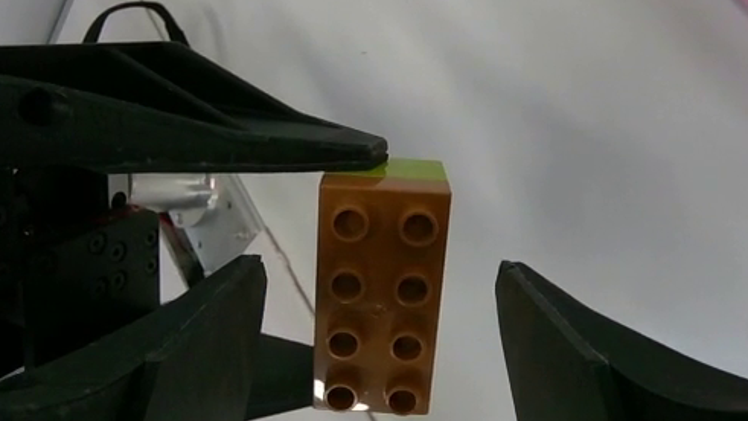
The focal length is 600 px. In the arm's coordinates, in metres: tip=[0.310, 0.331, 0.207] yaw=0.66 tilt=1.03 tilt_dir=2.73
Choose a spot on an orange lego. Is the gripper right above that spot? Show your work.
Orange lego: pixel (384, 217)
Going straight down, the gripper lands at: (376, 272)
Gap right in the picture ≈ 0.006 m
Gap up in the picture ≈ 0.014 m
Picture right, in the arm's axes = (cos(yaw), sin(yaw)) = (cos(0.66), sin(0.66)) = (0.790, 0.613)
Picture up, in the arm's axes = (-sin(yaw), cos(yaw)) = (-0.613, 0.790)
Move = gap right · picture right + gap up · picture up = 0.006 · (0.790, 0.613) + 0.014 · (-0.613, 0.790) = (-0.004, 0.015) m
Target = tip + move = (0.310, 0.331) + (-0.004, 0.015) = (0.306, 0.346) m
Distance to move = √((-0.004)² + 0.015²) = 0.016 m
Lined up (within 0.02 m)? 0.016 < 0.02, so yes
